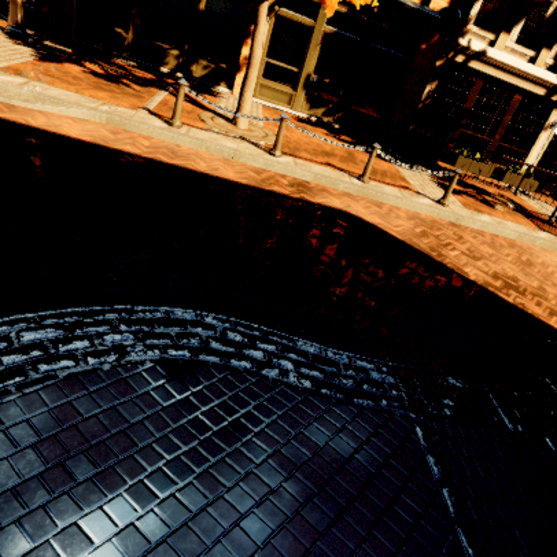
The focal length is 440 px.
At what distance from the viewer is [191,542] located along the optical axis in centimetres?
235

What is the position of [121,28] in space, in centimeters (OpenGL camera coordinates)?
(-433, 704, -1301)

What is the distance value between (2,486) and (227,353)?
5.65 ft

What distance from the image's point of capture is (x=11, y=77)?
8.41 meters

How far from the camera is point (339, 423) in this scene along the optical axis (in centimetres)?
331

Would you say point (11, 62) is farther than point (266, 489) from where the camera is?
Yes

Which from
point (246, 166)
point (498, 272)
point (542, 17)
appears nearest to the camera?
point (498, 272)

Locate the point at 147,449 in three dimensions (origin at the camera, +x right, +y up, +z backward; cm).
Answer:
(-81, -108, -286)

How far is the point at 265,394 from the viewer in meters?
3.46

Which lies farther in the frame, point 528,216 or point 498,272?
point 528,216

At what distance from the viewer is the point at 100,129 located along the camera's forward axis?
7860mm

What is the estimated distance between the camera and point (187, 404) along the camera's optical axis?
10.7 ft

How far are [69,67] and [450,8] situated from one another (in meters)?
10.2

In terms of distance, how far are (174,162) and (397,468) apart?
6088 millimetres

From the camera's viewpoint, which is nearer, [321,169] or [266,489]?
[266,489]

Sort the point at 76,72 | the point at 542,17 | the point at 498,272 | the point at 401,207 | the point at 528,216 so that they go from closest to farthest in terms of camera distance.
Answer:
1. the point at 498,272
2. the point at 401,207
3. the point at 76,72
4. the point at 528,216
5. the point at 542,17

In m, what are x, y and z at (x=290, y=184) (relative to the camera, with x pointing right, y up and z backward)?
(0.26, 1.76, -8.33)

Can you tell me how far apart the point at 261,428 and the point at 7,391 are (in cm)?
163

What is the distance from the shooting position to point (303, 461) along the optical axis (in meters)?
2.95

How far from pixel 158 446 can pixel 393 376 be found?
82.8 inches

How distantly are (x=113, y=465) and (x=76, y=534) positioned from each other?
1.43 feet

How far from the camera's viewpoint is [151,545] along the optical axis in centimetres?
232

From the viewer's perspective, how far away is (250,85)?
9.82 metres
